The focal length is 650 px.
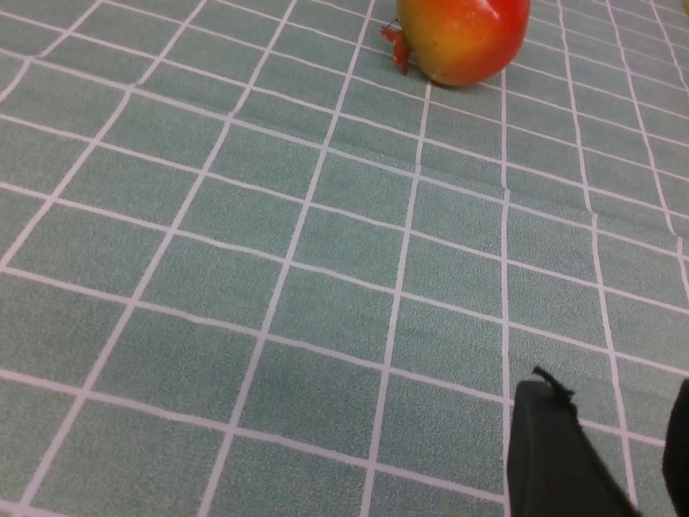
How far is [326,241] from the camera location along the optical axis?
0.906ft

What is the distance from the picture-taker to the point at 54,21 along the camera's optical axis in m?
0.335

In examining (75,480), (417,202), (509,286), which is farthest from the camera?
(417,202)

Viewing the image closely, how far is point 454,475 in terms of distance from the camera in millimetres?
217

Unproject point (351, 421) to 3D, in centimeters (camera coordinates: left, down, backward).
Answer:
(-0.2, 5.6, -22.1)

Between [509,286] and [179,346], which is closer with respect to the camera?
[179,346]

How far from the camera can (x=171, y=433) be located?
0.204 m

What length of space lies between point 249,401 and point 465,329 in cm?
9.4

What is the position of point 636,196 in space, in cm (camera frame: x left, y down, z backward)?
(-16.4, -3.5, -36.0)

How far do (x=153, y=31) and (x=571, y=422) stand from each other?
1.063 ft

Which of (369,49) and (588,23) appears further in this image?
(588,23)

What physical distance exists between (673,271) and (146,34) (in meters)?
0.297

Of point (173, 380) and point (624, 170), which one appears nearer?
point (173, 380)

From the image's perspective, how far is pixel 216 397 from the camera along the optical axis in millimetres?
216

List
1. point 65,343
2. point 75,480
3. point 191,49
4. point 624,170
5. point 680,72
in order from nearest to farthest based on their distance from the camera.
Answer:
point 75,480
point 65,343
point 191,49
point 624,170
point 680,72

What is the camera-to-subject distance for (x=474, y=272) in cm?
28.5

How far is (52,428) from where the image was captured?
19.7 cm

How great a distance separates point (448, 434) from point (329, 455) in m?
0.044

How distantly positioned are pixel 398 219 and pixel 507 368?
0.280ft

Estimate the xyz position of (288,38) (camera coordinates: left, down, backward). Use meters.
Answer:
(0.033, -0.129, -0.384)

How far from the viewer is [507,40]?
0.361 metres

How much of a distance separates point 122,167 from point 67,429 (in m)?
0.119

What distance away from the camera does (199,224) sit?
26.5 centimetres
